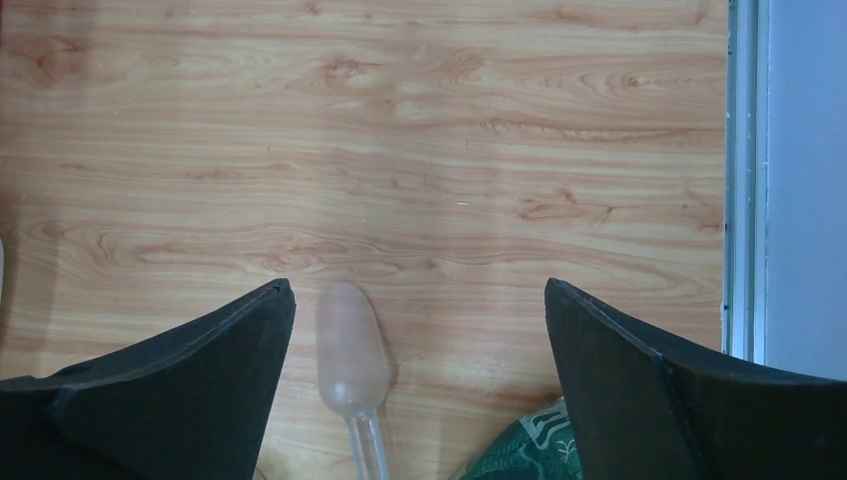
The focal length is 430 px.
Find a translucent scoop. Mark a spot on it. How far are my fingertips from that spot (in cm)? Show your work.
Where the fingertips would meet: pixel (417, 288), depth ≈ 14.9 cm
Translucent scoop: pixel (351, 354), depth ≈ 38.8 cm
Ahead = object depth − fingertip depth = 38.8 − 14.9 = 23.9 cm
Right of the fingertips ≈ -6.1 cm
Down from the fingertips ≈ 8.8 cm
Distance = √(ahead² + right² + down²) = √(23.9² + (-6.1)² + 8.8²) = 26.2 cm
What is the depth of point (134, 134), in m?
0.428
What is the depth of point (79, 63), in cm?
43.8
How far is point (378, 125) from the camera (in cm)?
41.3
